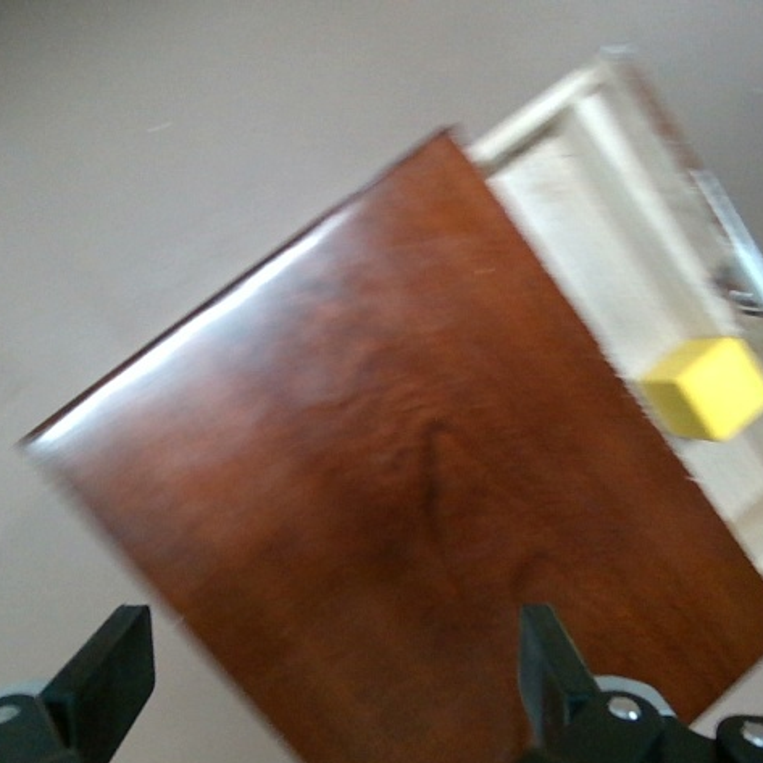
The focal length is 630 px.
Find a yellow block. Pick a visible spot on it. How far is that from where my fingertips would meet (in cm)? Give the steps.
Where the fingertips would meet: pixel (333, 630), depth ≈ 16.4 cm
Yellow block: pixel (710, 387), depth ≈ 39.3 cm
Forward = object depth − fingertip depth = 39.3 − 16.4 = 22.9 cm
Right of the fingertips ≈ 22.4 cm
Down from the fingertips ≈ -6.6 cm
Straight-line distance = √(forward² + right² + down²) = √(22.9² + 22.4² + (-6.6)²) = 32.7 cm
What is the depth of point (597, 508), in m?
0.329
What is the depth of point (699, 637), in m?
0.341
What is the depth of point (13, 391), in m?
0.480
